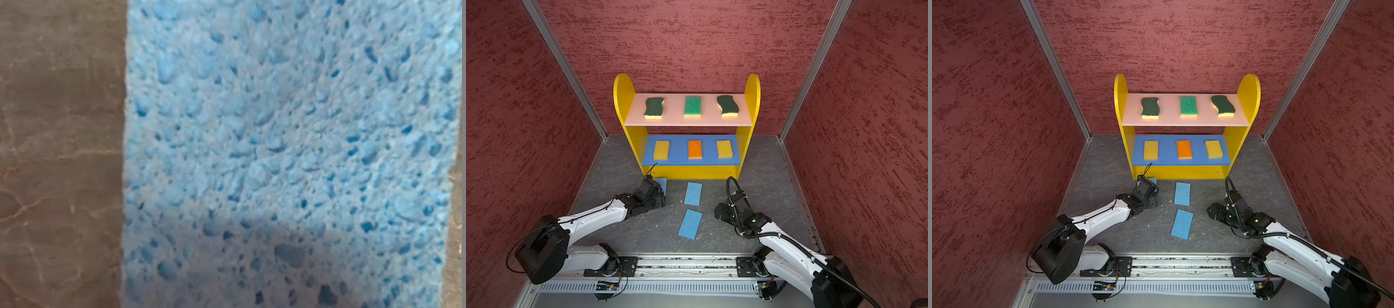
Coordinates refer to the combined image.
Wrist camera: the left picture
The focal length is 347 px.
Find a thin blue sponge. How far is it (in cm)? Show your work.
Position in the image: (289, 123)
Edges: (123, 186), (448, 202)
Size in pixels = √((448 - 123)² + (202 - 186)²) = 325 px
Real size ≈ 7.0 cm
Depth = focal length · real size / size in pixels = 347 · 7.0 / 325 = 7.5 cm
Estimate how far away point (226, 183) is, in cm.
7.4
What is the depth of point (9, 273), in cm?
12.7
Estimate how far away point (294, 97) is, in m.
0.07
